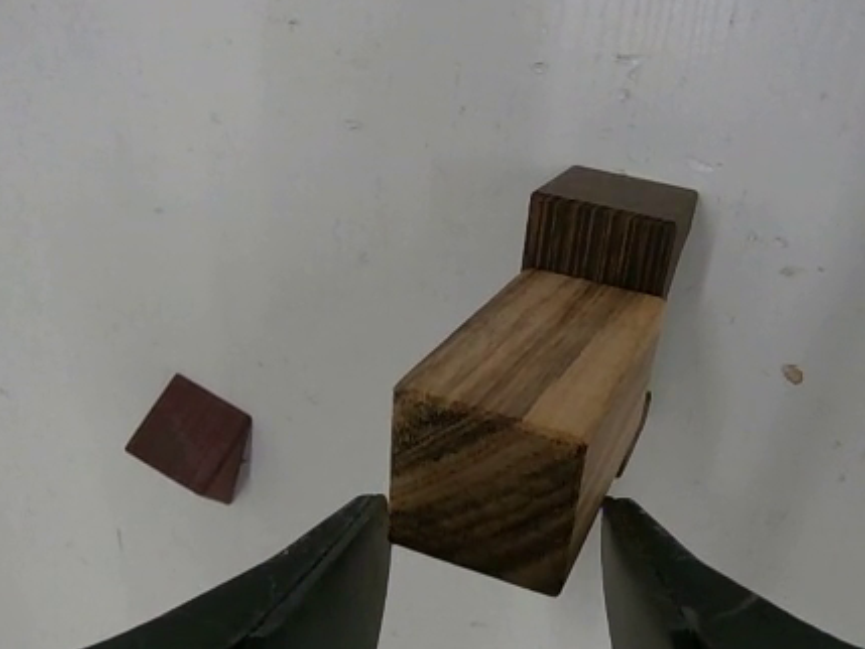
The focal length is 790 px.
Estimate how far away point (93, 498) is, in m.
0.294
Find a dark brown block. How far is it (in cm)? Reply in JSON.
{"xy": [609, 228], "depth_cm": 15.1}
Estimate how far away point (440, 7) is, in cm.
17.1
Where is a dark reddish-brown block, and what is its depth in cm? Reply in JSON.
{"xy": [194, 436], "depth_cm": 24.6}
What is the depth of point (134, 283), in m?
0.238
